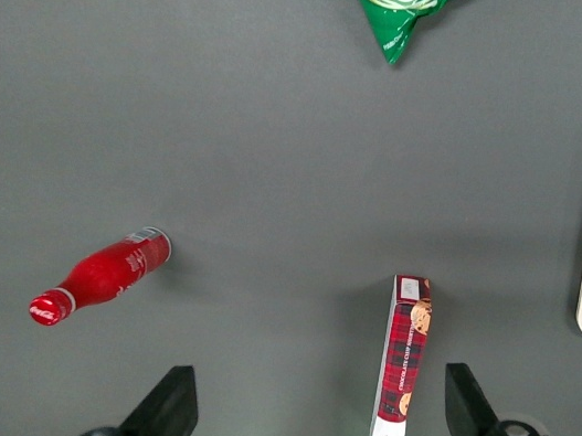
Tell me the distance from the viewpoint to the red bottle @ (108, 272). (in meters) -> around 0.424 meters
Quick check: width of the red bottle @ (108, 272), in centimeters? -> around 4.7 centimeters
